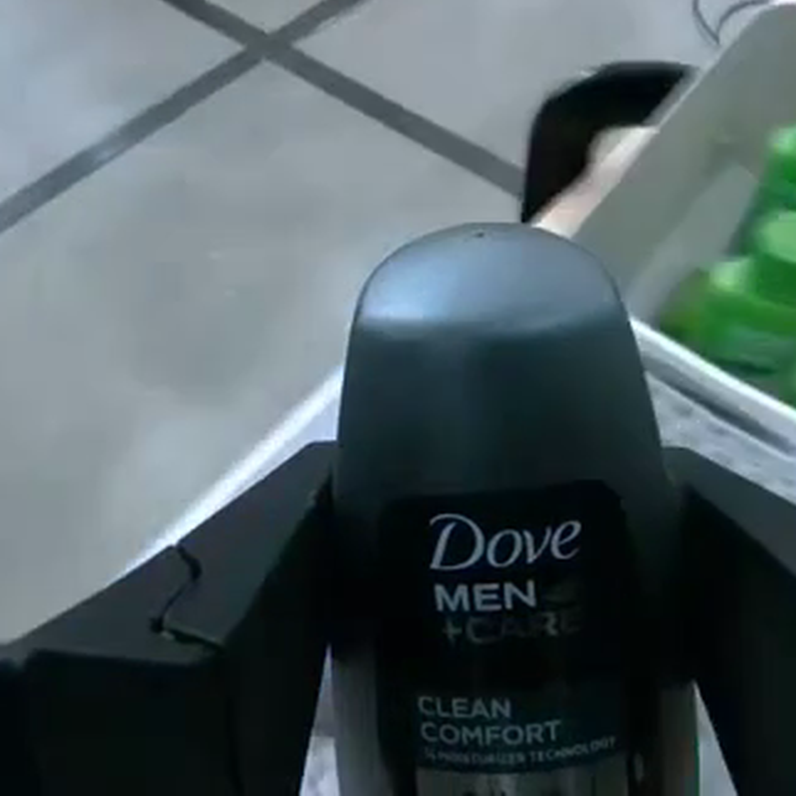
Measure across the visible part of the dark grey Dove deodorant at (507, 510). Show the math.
Actual size ≈ 3.7 cm
Edge pixels: (334, 510), (676, 510)
Size in the image = 676 − 334 = 342 px
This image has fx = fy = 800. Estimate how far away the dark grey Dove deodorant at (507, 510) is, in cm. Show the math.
Depth = focal length × actual size / size in the image = 800 × 3.7 / 342 = 8.7 cm
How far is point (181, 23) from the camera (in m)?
2.036
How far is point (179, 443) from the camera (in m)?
1.313
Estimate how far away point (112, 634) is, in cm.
6.0
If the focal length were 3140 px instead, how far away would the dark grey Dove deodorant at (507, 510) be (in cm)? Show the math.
Depth = focal length × actual size / size in the image = 3140 × 3.7 / 342 = 34.0 cm
